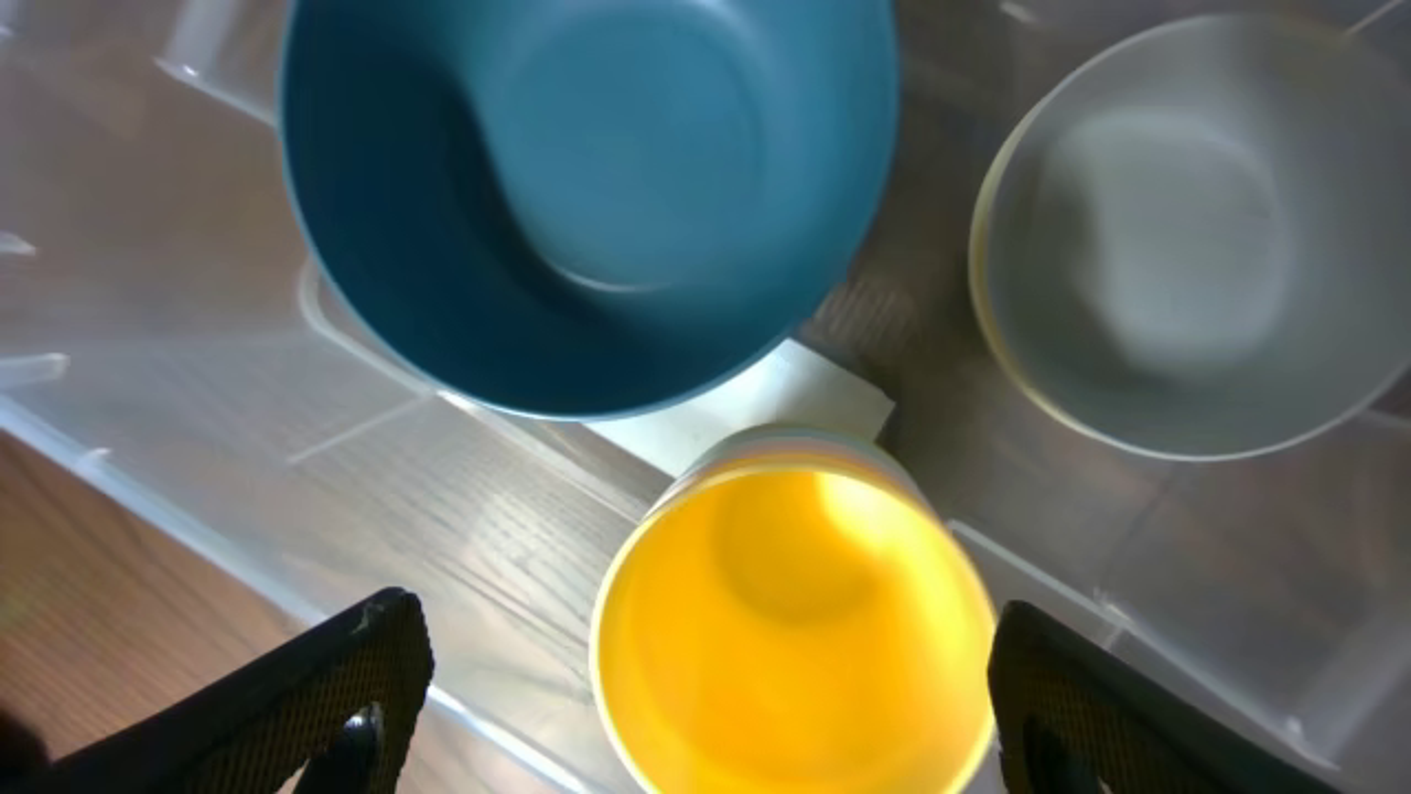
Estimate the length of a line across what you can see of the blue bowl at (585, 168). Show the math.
Physical span ≈ 15.9 cm
Opposite edges: (298, 210), (874, 210)
Apparent span = 874 - 298 = 576 px
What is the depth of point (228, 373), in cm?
31.9
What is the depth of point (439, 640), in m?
0.316
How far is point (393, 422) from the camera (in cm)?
30.9
